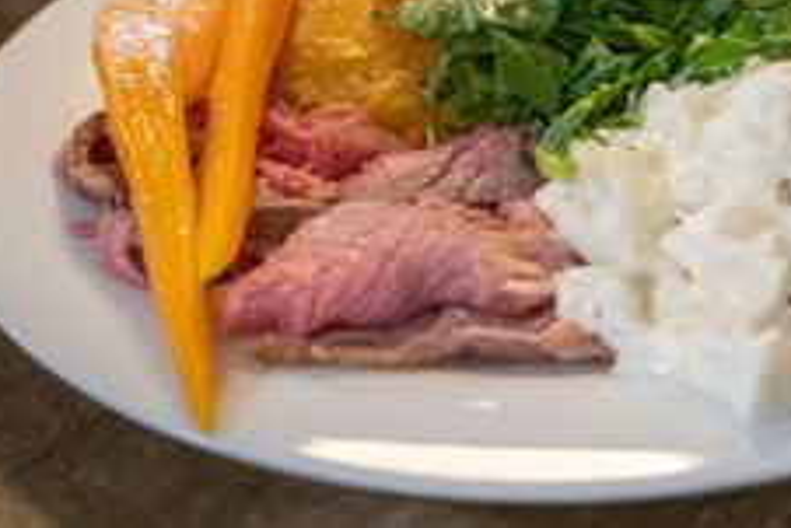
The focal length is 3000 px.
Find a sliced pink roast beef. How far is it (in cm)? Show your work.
Position in the image: (397, 270)
Edge pixels: (218, 295), (565, 246)
Span in the image = sqrt((565 - 218)^2 + (295 - 246)^2) = 350 px
Real span ≈ 7.4 cm
Depth = focal length * real span / span in the image = 3000 * 7.4 / 350 = 63.4 cm
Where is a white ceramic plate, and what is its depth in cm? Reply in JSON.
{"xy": [572, 435], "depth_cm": 60.4}
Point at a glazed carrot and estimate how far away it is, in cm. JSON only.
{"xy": [159, 180], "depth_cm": 66.2}
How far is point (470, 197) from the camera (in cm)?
67.0
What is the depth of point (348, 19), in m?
0.731
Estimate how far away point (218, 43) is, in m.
0.715
